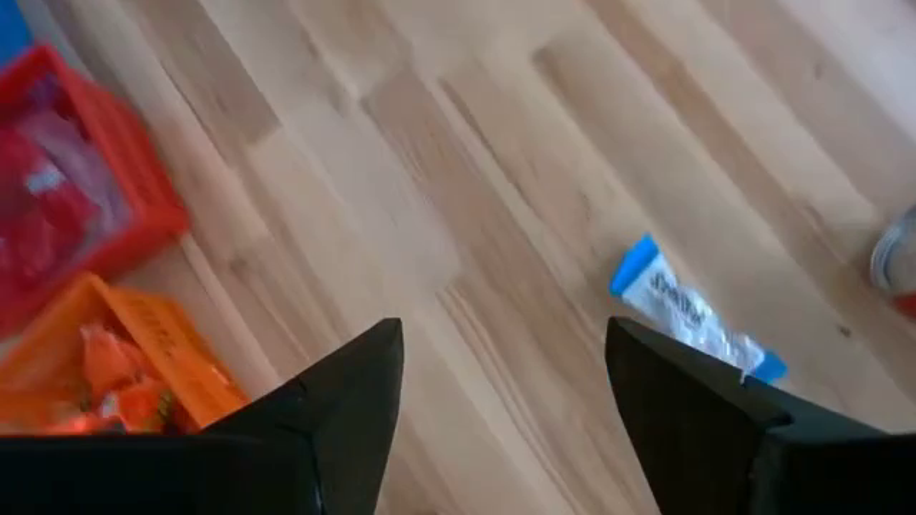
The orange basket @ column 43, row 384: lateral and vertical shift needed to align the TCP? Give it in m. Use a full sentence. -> Depth aside, aligning with the orange basket @ column 43, row 384 needs a move of 0.25 m to the left and 0.10 m down.
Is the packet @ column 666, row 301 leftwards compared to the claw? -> no
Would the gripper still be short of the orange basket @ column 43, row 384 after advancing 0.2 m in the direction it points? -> no
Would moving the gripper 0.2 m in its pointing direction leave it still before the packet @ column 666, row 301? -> no
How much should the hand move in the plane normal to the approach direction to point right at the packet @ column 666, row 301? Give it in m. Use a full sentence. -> In the gripper frame, pointing the fingers straight at the packet @ column 666, row 301 calls for a shift of 0.09 m to the right and 0.04 m down.
